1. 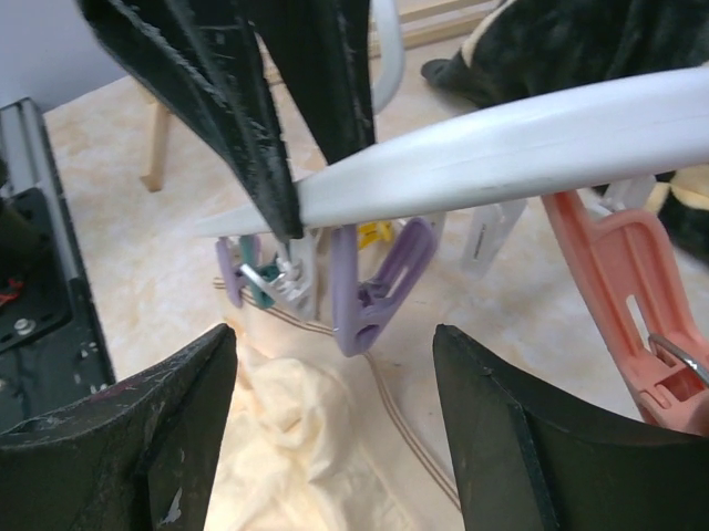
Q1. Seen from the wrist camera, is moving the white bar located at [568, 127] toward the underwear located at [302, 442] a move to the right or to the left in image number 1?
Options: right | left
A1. left

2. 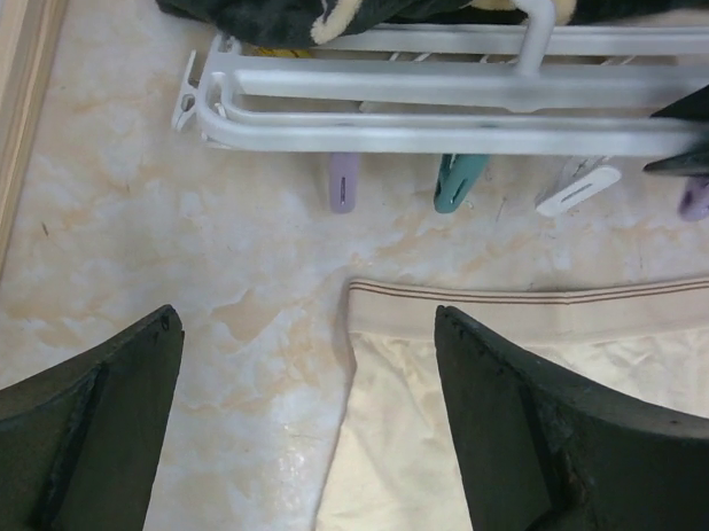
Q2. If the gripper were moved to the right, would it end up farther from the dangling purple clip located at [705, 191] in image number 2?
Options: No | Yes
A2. No

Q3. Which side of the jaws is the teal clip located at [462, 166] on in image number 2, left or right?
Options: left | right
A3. right

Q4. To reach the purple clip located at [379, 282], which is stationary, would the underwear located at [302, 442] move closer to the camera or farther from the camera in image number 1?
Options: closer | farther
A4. closer

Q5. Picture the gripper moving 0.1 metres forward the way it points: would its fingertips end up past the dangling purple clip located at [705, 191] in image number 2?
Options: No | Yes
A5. No

